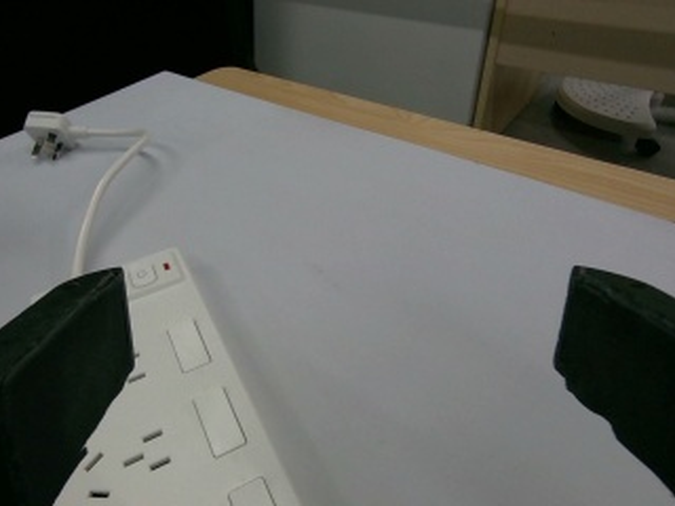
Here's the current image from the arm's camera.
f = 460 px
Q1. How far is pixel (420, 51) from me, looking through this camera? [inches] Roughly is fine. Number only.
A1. 54

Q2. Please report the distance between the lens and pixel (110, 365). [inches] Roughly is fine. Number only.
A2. 3

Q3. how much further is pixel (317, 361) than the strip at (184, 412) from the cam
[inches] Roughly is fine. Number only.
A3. 2

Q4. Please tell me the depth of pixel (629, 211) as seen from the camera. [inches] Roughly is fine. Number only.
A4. 13

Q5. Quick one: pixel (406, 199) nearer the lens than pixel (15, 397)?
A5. no

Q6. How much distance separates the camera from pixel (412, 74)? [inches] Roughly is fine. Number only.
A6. 56

